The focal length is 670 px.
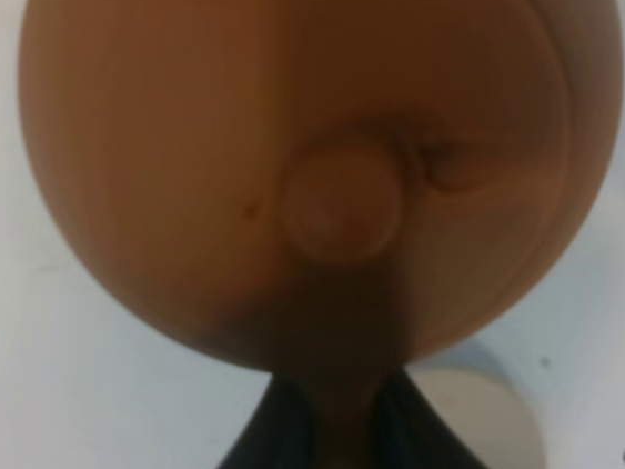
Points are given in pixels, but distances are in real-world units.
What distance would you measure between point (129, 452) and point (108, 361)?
3.6 cm

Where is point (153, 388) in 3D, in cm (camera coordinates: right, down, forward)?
(-5.9, 5.7, 24.9)

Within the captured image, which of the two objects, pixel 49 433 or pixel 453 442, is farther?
pixel 49 433

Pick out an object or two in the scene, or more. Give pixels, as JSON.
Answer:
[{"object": "teapot", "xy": [319, 146]}]

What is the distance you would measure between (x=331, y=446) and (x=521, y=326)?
19.6 cm

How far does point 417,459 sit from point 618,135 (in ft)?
0.774

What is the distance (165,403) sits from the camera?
251mm

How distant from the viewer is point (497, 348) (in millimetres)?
282

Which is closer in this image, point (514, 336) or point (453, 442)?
point (453, 442)

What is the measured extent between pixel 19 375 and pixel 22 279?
0.112ft

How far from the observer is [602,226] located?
284mm

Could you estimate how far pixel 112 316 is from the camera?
24.1 cm

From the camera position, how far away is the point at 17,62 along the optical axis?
21.7 cm

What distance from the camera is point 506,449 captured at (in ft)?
0.953

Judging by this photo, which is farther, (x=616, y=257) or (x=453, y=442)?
(x=616, y=257)

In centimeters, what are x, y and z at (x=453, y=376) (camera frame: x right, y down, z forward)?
(5.8, 5.8, 27.9)

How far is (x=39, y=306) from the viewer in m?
0.234

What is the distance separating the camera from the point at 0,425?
0.238 m
